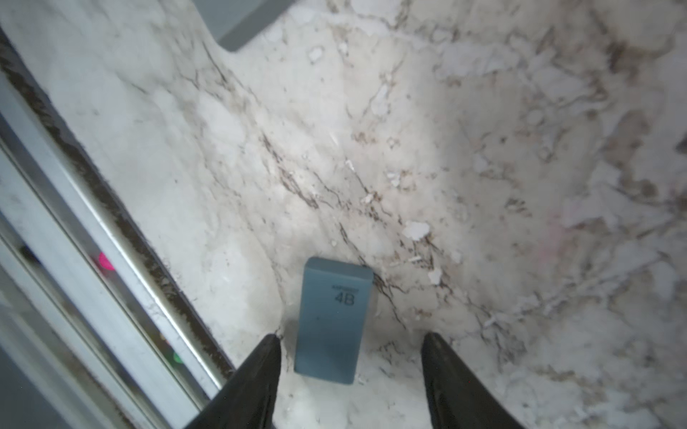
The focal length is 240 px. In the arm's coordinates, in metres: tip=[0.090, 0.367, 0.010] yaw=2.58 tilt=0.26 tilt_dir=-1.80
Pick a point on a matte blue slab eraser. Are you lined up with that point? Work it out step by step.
Matte blue slab eraser: at (335, 309)
Going straight down, the gripper lands at: (346, 350)
Error right in the picture ~ -0.004 m
Error up in the picture ~ 0.020 m
Picture right, in the arm's axes = (cos(yaw), sin(yaw)) = (cos(2.58), sin(2.58)) = (-0.846, 0.533)
Picture up, in the arm's axes = (-sin(yaw), cos(yaw)) = (-0.533, -0.846)
Move = error right * picture right + error up * picture up = -0.004 * (-0.846, 0.533) + 0.020 * (-0.533, -0.846) = (-0.007, -0.019) m
Goal = tip + move = (0.090, 0.367) + (-0.007, -0.019) = (0.083, 0.348) m
Length of the move = sqrt((-0.007)**2 + (-0.019)**2) = 0.02025 m
Lined up (within 0.02 m)? 0.02025 >= 0.02, so no
